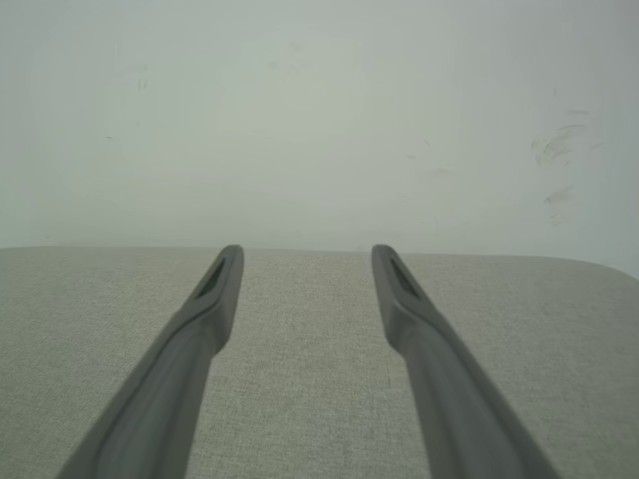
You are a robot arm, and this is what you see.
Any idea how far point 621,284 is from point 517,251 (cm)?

25.5 centimetres.

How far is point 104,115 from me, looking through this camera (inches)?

24.4 inches.

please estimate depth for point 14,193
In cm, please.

72.7 centimetres.

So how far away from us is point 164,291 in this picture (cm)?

38.1 centimetres.

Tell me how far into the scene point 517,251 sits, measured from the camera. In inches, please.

25.0 inches.

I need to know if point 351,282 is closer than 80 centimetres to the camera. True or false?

True.

